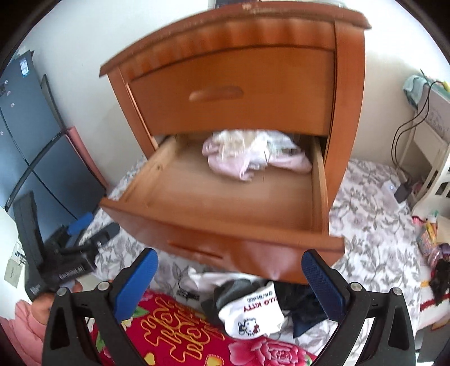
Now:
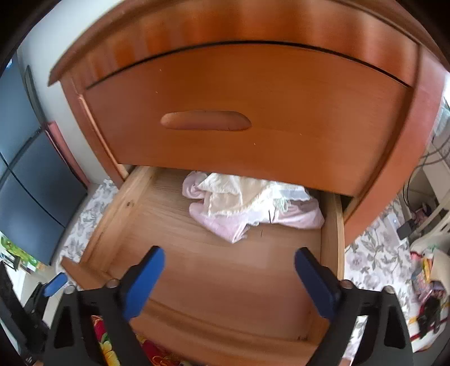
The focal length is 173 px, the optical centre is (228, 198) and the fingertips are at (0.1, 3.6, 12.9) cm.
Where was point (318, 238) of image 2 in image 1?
[309, 180]
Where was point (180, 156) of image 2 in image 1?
[200, 121]
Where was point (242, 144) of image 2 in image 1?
[240, 105]
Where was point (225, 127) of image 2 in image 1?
[228, 97]
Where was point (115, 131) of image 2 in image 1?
[152, 109]
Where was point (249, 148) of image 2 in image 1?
[245, 107]
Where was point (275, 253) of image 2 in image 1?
[275, 190]
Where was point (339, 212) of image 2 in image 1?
[318, 152]
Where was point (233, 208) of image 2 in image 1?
[239, 149]
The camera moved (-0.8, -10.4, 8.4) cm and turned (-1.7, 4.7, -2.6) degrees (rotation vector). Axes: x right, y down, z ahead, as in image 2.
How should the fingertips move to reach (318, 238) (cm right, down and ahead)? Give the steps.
Same point in image 1: (309, 180)
Lens distortion: too large to triangulate
Depth ≈ 25.0 cm
Right of the camera ≈ 14.8 cm
Down from the camera ≈ 6.5 cm
Offset = (right, down, depth) - fingertips = (14.8, 6.5, 25.0) - (0.1, 3.6, 12.9) = (14.7, 2.9, 12.1) cm
If I closed now, would that point be between the fingertips? no
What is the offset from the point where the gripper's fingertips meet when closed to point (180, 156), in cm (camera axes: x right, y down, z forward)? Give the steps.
Same point in image 1: (200, 121)
Lens distortion: too large to triangulate
Depth ≈ 20.8 cm
Right of the camera ≈ -6.1 cm
Down from the camera ≈ -5.2 cm
Offset = (right, down, depth) - fingertips = (-6.1, -5.2, 20.8) - (0.1, 3.6, 12.9) = (-6.2, -8.8, 7.9) cm
If I closed now, would that point be between the fingertips? no
